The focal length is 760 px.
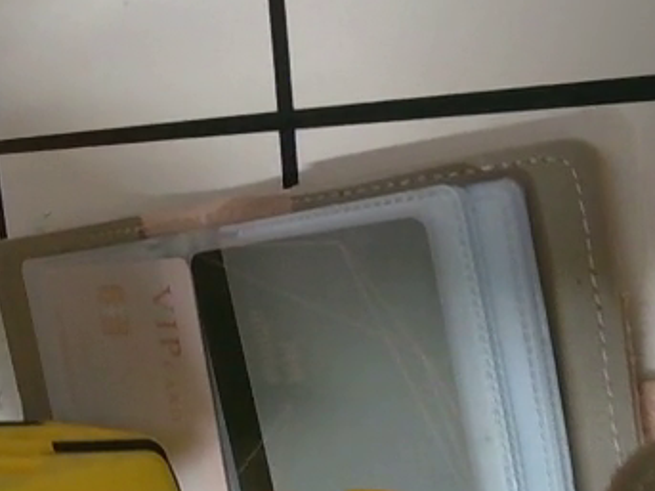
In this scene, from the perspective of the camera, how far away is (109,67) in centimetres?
17.6

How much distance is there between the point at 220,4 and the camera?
0.156 m

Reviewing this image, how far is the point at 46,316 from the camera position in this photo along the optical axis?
7.53 inches

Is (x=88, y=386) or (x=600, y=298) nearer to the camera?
(x=600, y=298)

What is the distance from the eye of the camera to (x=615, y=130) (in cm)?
12.0

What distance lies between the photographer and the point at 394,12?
5.36 inches

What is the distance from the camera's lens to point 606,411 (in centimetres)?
11.9

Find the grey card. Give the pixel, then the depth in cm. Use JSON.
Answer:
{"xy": [352, 379], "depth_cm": 14.1}

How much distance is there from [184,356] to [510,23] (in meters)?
0.095

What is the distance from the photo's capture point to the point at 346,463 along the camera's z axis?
145 millimetres

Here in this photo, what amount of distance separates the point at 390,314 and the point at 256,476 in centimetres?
5.0

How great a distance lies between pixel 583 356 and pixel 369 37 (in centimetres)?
6.8

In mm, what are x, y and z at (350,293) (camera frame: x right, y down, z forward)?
(4, 9, 139)

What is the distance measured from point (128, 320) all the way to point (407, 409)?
0.071 metres

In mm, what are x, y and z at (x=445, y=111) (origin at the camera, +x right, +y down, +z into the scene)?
(21, -24, 134)

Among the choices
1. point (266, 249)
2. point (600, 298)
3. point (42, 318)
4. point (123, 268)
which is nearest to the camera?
point (600, 298)

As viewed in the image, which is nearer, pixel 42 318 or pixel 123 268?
pixel 123 268

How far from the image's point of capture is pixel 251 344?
0.154 m
